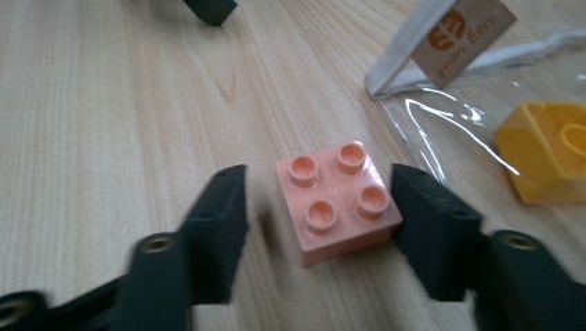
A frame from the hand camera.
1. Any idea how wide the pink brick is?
2.8 cm
